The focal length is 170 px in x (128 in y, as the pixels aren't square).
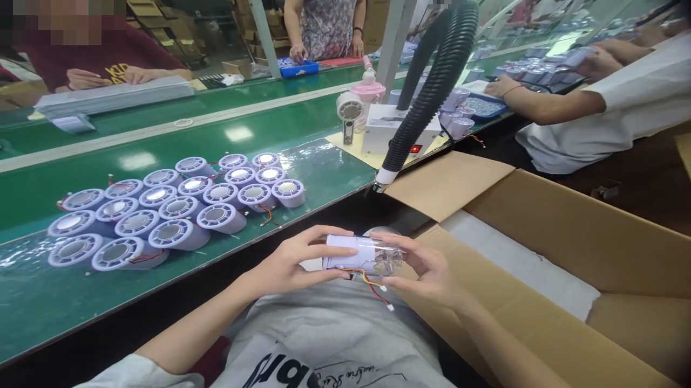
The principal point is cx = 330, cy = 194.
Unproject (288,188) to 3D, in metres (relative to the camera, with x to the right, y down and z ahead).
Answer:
(-0.076, -0.014, 0.309)

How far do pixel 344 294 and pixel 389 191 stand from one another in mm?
335

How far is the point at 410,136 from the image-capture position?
0.671 ft

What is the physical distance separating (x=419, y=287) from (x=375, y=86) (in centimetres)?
56.8

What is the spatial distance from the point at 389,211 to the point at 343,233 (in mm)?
1051

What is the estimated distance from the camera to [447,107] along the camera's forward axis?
18.85 inches

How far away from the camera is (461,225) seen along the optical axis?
0.64m

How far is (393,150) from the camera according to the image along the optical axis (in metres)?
0.22

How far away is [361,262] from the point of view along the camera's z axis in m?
0.19

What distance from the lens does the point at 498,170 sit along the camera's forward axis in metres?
0.46

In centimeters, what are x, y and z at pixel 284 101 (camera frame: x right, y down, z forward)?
(-19.0, -50.8, 69.9)

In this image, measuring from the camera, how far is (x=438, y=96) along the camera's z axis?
0.17 meters

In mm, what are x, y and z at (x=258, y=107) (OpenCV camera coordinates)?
(-289, -462, 675)

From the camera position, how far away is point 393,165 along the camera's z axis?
238 millimetres

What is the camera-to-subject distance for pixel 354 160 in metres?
0.43
